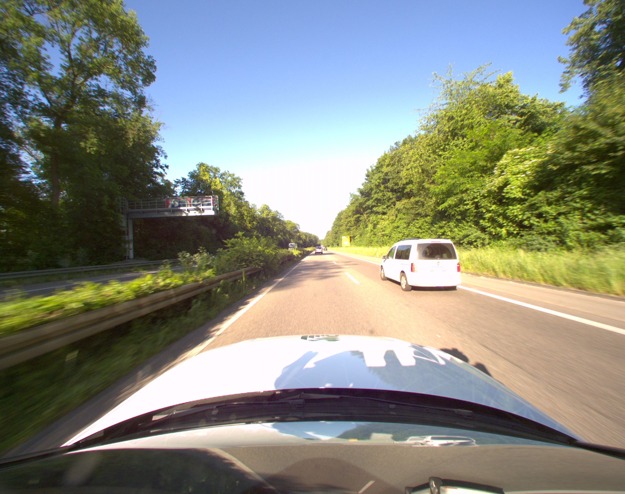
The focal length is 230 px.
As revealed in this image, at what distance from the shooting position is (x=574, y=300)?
6.44 m

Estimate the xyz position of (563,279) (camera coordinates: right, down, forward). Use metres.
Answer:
(8.61, 1.17, 8.18)

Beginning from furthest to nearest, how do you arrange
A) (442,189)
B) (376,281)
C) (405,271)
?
1. (442,189)
2. (376,281)
3. (405,271)

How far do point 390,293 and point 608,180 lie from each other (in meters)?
11.4

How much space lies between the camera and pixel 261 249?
11.8m

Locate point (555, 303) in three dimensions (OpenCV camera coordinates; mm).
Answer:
(6251, 1491, 6133)

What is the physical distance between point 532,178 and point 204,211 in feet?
82.2

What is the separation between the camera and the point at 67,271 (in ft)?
51.4

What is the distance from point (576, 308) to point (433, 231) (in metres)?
19.5

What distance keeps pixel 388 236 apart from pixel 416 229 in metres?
13.1

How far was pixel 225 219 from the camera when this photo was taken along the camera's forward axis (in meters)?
47.2

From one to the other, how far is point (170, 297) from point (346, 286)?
6.03m

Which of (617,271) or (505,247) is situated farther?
(505,247)

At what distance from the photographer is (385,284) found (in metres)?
9.54

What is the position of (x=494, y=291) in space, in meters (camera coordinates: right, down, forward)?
(5.81, 1.50, 7.67)

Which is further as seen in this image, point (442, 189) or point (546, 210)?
point (442, 189)

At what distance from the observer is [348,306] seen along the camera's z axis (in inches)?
237

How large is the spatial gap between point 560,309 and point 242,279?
9.06m

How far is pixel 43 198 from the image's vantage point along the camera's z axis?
1927 centimetres

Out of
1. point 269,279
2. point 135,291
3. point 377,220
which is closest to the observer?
point 135,291

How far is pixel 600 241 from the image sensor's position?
1008 centimetres

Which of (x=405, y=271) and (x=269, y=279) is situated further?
(x=269, y=279)

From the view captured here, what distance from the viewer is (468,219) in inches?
754
